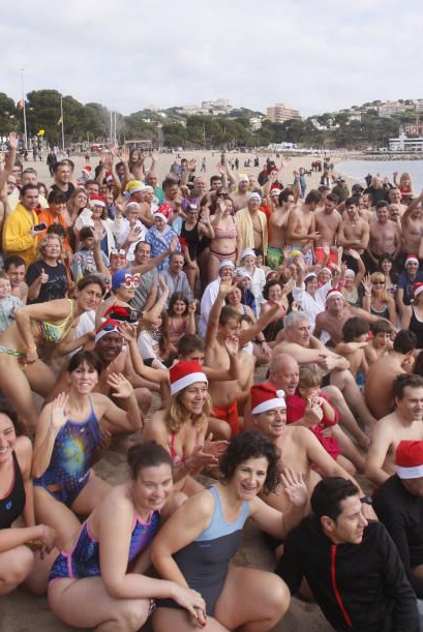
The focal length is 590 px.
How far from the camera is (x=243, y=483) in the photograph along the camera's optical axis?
299cm

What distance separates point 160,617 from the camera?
9.36 feet

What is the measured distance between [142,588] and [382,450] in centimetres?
204

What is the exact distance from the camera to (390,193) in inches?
439

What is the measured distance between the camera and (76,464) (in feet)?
12.1

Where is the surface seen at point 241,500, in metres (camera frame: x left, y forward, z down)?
(-0.16, 3.04, 0.95)

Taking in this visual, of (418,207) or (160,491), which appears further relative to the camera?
(418,207)

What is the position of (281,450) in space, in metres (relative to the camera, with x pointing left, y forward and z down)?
(-0.46, 3.87, 0.89)

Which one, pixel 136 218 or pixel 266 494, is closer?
pixel 266 494

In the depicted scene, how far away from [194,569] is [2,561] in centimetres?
100

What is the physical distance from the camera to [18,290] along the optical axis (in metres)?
5.64

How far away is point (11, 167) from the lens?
7522mm

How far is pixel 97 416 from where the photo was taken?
3840 mm

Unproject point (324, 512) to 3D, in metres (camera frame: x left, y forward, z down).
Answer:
(-0.55, 2.88, 0.96)

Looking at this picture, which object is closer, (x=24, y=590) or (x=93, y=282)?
(x=24, y=590)

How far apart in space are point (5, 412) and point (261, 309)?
441 centimetres

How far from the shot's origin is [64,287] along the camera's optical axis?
6.02 meters

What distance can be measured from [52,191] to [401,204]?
23.1 feet

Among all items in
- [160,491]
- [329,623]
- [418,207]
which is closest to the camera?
[160,491]

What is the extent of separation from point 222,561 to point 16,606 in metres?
1.24

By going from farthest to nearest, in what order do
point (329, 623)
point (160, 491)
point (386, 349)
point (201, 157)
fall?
point (201, 157) → point (386, 349) → point (329, 623) → point (160, 491)

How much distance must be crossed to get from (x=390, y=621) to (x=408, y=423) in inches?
61.3

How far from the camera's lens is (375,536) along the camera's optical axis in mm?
2913
